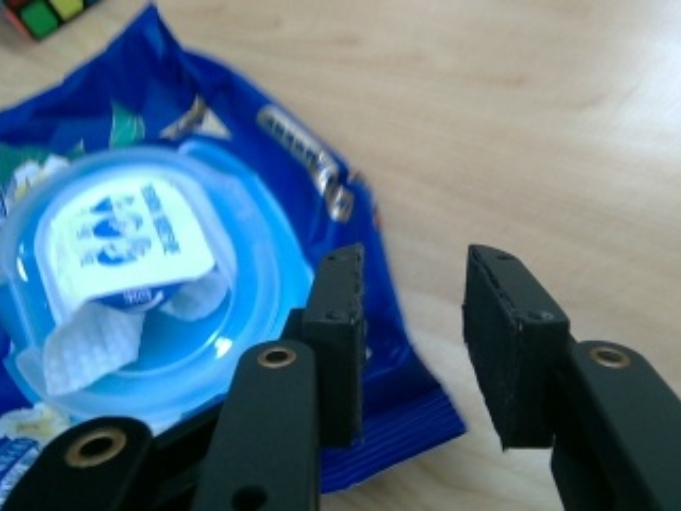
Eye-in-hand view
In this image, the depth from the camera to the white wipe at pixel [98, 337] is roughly 14.1 cm.
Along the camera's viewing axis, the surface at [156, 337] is 14.4 cm out.
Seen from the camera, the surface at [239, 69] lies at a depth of 23.7 cm.
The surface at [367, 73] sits 21.9 cm from the camera.
